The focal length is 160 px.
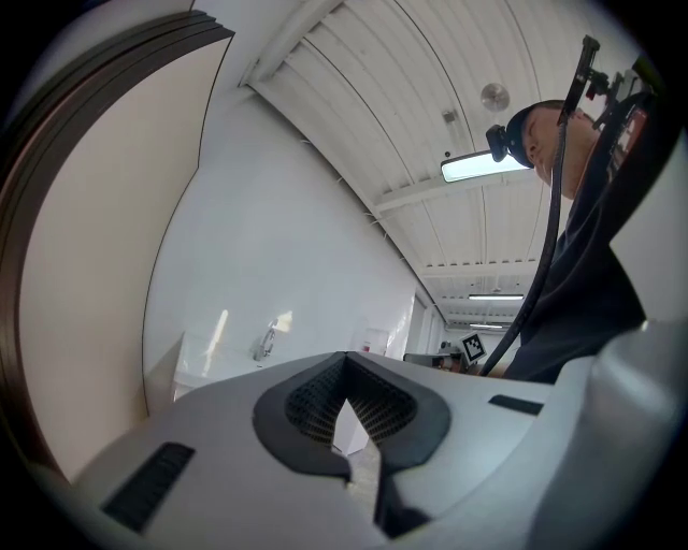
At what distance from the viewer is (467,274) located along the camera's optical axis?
2.654 meters

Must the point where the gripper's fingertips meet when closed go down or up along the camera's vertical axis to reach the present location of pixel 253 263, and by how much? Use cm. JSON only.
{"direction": "up", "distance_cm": 14.8}

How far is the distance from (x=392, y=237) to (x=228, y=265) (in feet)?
7.187

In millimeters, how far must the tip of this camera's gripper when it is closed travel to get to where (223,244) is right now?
1203

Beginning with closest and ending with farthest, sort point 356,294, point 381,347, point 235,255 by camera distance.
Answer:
point 235,255 → point 381,347 → point 356,294

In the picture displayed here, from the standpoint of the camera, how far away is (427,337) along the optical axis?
4021 millimetres

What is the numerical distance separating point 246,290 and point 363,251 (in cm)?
147.3

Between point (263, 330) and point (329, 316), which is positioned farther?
point (329, 316)

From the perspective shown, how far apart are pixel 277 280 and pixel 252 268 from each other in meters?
0.228

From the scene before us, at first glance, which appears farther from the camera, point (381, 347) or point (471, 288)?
point (471, 288)

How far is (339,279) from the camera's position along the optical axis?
174.8 centimetres

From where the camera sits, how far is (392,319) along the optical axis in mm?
2636

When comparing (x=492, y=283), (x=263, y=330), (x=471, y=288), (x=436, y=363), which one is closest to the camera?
(x=436, y=363)

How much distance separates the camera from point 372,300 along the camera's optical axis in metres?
2.200

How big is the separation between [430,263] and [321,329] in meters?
2.656

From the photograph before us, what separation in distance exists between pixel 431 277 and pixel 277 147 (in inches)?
134.10

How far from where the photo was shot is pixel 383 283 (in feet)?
7.979

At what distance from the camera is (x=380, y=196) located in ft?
6.615

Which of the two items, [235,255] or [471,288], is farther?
[471,288]

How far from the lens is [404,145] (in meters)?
1.325

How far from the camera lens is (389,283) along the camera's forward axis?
2.588m

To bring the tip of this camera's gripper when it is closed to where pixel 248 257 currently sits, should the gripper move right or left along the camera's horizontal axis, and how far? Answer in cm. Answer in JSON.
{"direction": "left", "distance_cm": 69.5}

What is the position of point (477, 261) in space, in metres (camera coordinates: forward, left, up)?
(2.487, -2.463, 0.276)

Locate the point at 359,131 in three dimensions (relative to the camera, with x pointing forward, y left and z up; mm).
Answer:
(1330, -164, 1479)

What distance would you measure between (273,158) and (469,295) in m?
4.244

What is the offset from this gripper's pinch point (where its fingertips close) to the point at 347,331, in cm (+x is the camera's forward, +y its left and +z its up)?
(170.4, -4.2, -57.9)

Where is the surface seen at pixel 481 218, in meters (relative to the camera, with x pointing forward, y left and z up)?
(1.720, -1.828, 0.773)
